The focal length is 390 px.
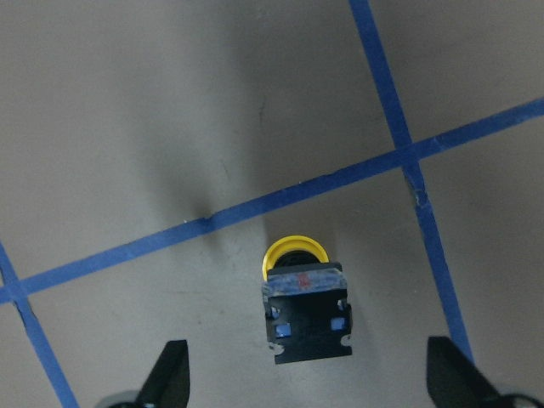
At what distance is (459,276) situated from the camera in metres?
0.238

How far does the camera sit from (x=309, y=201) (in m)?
0.229

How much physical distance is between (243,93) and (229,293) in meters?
0.117

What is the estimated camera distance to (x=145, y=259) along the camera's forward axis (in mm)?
232

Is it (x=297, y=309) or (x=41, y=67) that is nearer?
(x=297, y=309)

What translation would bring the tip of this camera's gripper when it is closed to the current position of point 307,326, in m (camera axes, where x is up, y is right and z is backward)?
(0.008, 0.001, 0.000)

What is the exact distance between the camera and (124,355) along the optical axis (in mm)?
241

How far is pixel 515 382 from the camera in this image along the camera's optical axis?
0.825 feet

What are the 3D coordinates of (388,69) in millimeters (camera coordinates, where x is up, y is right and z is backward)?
(76, 63, -218)

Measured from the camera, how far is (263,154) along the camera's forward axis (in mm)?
224

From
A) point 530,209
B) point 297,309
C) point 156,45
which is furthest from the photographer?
point 530,209

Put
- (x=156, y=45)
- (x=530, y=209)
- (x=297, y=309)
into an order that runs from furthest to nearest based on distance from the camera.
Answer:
1. (x=530, y=209)
2. (x=156, y=45)
3. (x=297, y=309)

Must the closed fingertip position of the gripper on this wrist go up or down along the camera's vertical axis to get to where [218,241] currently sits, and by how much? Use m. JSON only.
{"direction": "up", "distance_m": 0.036}

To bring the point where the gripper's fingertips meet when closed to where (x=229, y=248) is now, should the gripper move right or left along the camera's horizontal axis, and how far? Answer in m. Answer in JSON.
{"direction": "left", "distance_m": 0.039}

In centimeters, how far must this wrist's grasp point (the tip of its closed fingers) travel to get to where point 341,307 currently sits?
2.2

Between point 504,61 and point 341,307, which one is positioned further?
point 504,61

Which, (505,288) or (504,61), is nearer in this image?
(504,61)

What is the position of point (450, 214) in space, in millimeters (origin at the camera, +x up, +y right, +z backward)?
(-5, 104, -232)

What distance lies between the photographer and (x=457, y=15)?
215 mm

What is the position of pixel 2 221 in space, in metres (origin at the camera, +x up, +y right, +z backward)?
(-0.009, -0.156, -0.226)

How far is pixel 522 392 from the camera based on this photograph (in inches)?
9.95

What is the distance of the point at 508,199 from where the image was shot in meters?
0.232

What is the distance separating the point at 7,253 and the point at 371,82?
0.757ft

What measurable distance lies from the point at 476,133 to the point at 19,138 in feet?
0.843

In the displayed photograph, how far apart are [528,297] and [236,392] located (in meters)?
0.190

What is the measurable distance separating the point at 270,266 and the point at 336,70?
0.116 m
